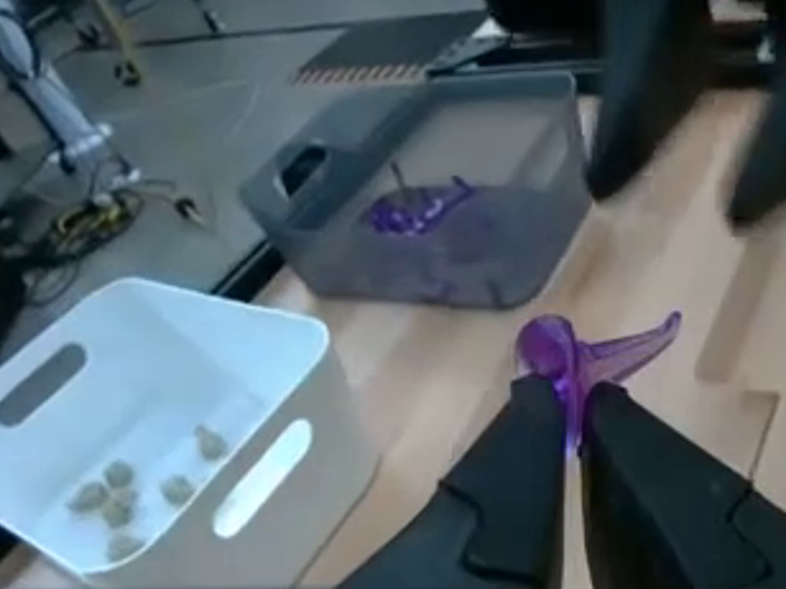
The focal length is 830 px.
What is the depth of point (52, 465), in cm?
45.1
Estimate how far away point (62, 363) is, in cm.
45.5
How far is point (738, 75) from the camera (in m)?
0.586
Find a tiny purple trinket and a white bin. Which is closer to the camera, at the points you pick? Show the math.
Tiny purple trinket: at (572, 373), depth ≈ 11.2 cm
White bin: at (164, 358), depth ≈ 48.5 cm
Depths: 11.2 < 48.5
Closer to the camera: tiny purple trinket
